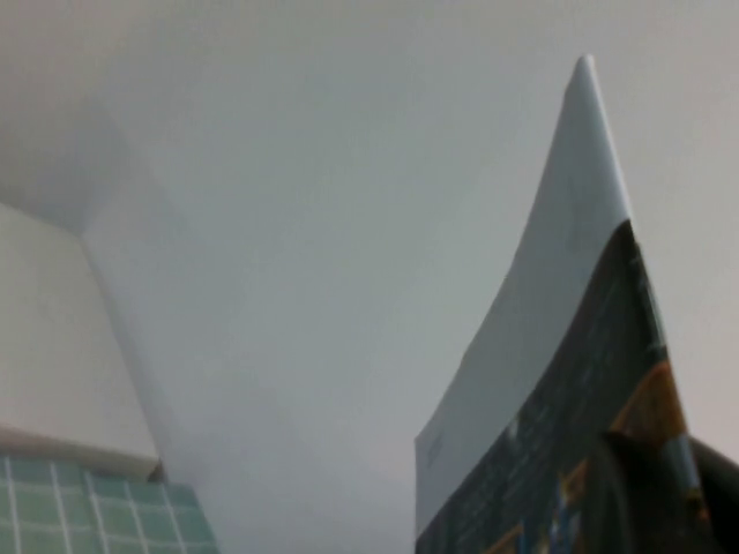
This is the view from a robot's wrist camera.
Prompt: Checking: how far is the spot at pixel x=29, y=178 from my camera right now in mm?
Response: 1017 mm.

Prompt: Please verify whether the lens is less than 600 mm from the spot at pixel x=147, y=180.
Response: No.

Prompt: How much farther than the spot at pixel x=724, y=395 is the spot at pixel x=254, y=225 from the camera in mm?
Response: 274 mm.

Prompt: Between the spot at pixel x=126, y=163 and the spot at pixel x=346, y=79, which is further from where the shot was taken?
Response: The spot at pixel x=126, y=163.

